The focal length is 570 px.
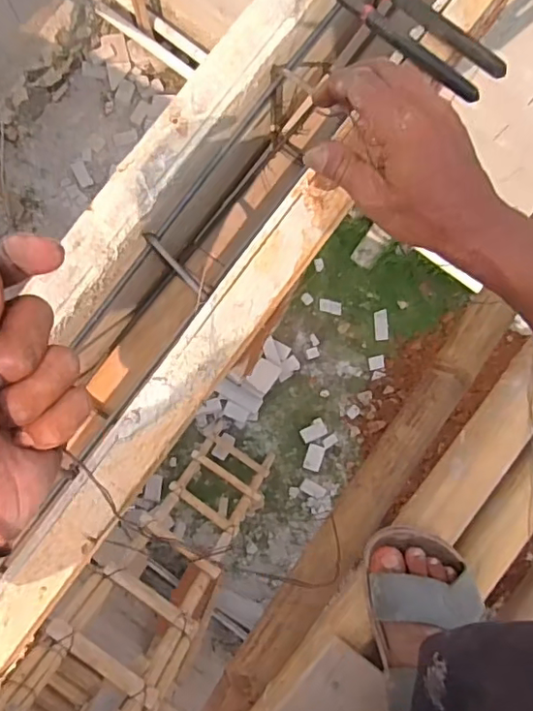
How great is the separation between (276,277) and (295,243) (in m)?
0.03

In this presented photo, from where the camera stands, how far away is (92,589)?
2418 millimetres

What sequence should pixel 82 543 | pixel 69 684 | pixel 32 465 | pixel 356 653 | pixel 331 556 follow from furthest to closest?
pixel 69 684, pixel 331 556, pixel 356 653, pixel 82 543, pixel 32 465

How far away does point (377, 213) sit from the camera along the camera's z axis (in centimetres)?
34.6

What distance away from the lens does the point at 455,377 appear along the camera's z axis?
737mm

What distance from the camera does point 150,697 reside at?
6.518 ft

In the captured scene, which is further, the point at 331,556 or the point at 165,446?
the point at 331,556

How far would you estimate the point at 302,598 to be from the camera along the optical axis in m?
0.70

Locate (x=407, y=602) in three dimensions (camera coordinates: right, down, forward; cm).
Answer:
(12.3, 21.6, 49.3)

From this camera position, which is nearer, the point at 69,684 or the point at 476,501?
the point at 476,501

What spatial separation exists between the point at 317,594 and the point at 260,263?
17.35 inches

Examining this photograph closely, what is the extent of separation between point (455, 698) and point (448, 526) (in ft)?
0.81

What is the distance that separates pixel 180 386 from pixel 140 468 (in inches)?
2.83

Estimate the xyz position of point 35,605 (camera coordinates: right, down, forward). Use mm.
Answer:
(-178, 193, 424)

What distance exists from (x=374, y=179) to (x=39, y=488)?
0.25m

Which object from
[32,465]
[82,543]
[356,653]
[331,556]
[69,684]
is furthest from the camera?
[69,684]

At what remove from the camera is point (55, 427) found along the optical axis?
0.757 ft

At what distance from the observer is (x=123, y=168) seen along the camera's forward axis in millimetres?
493

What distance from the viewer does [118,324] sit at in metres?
0.67

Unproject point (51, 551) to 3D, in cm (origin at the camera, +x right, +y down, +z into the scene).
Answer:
(-16.7, 15.3, 43.1)

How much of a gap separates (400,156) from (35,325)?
0.730 feet

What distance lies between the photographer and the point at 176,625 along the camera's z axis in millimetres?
2446

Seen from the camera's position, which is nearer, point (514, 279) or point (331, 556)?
point (514, 279)
